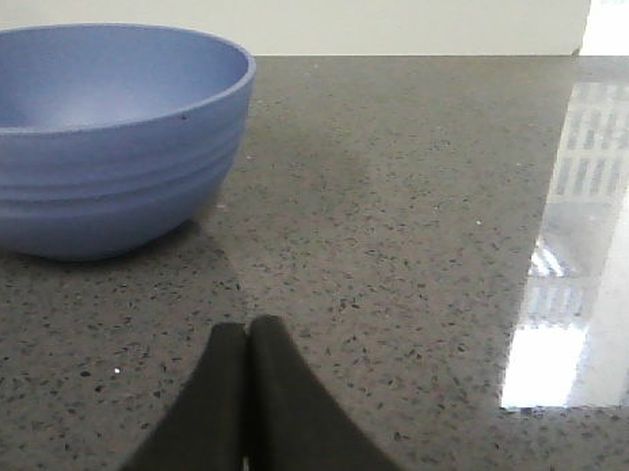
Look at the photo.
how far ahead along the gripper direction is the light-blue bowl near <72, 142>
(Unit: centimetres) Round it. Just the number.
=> 10
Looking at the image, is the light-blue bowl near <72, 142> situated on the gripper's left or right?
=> left
